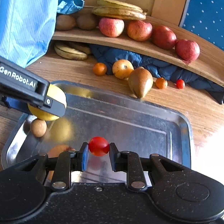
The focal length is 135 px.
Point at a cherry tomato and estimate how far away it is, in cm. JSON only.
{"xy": [99, 146], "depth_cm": 13.3}
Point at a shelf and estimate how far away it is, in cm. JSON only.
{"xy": [115, 42], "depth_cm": 29.3}
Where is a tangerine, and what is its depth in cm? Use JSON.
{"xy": [99, 69], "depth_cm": 29.2}
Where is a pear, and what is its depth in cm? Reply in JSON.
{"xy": [140, 83], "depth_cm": 24.2}
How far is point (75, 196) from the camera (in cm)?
4.9
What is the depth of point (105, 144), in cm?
13.5
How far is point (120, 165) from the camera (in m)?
0.098
